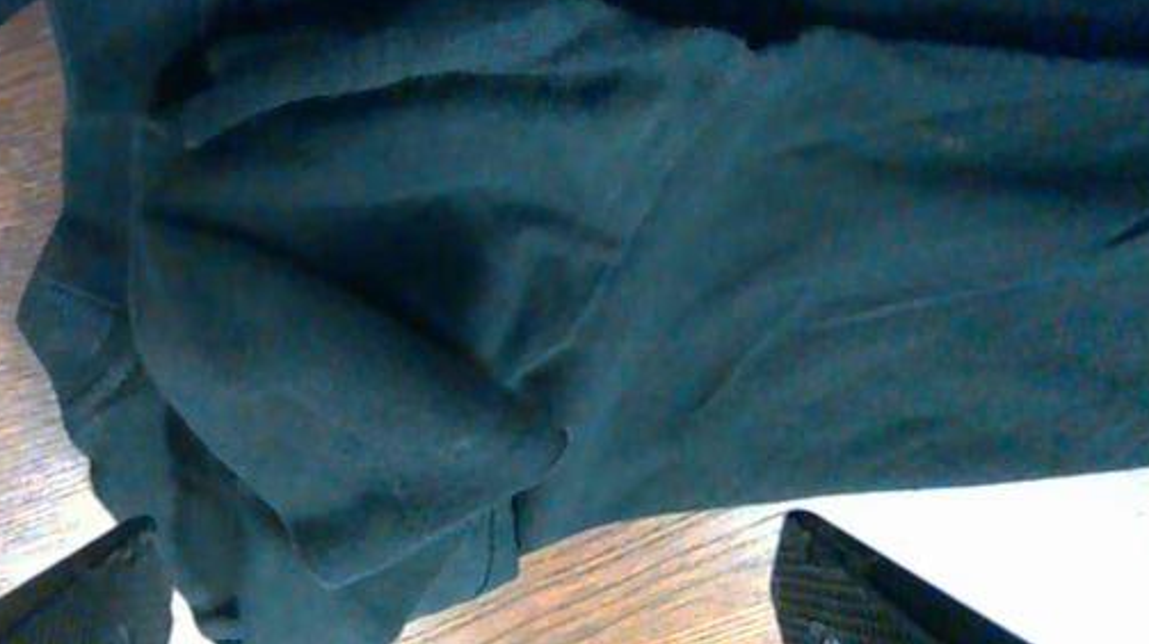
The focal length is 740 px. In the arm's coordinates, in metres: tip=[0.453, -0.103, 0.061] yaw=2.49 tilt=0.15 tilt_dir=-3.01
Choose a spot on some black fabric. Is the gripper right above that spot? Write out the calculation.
Black fabric: at (636, 197)
Where the gripper would land: (439, 339)
Error right in the image: about 0.039 m
Error up in the image: about 0.031 m
Image right, in the arm's axes = (cos(yaw), sin(yaw)) = (cos(2.49), sin(2.49)) = (-0.795, 0.606)
Image up, in the arm's axes = (-sin(yaw), cos(yaw)) = (-0.606, -0.795)
Move = error right * image right + error up * image up = 0.039 * (-0.795, 0.606) + 0.031 * (-0.606, -0.795) = (-0.050, -0.001) m
Target = tip + move = (0.453, -0.103) + (-0.050, -0.001) = (0.403, -0.104) m
Length of the move = sqrt((-0.050)^2 + (-0.001)^2) = 0.050 m
Lined up (within 0.02 m)? 0.050 >= 0.02, so no
